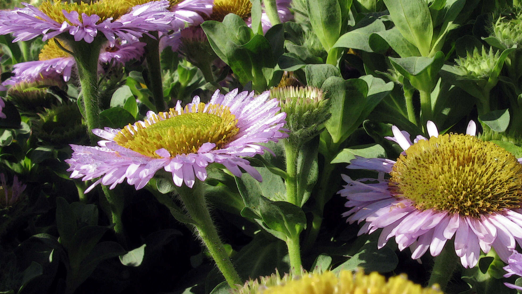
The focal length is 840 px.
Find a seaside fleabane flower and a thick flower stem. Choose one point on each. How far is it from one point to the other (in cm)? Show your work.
Seaside fleabane flower: pixel (458, 198), depth ≈ 16.6 cm
Thick flower stem: pixel (208, 230), depth ≈ 17.2 cm
Gap across the image ≈ 5.1 cm
Depth gap = 17.2 − 16.6 = 0.6 cm
Straight-line distance = √(gap across the image² + depth gap²) = √(5.1² + 0.6²) = 5.1 cm
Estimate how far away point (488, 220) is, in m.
0.165
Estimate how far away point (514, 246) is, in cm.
16.0
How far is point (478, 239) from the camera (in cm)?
16.3
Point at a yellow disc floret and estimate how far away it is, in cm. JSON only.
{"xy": [460, 176], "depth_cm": 16.6}
